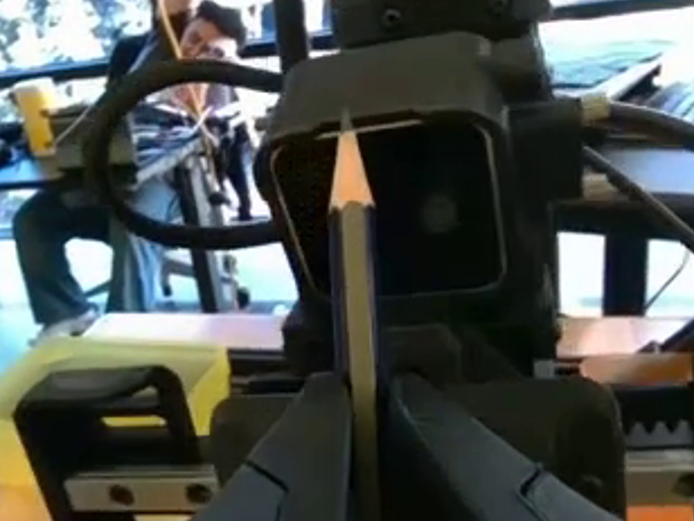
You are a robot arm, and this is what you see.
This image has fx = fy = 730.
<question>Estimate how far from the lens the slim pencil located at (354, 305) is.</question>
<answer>10.0 cm</answer>
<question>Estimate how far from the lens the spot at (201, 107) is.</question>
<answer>214.7 cm</answer>
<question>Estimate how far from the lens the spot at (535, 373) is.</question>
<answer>17.0 cm</answer>
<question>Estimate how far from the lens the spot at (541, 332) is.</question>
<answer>17.1 cm</answer>
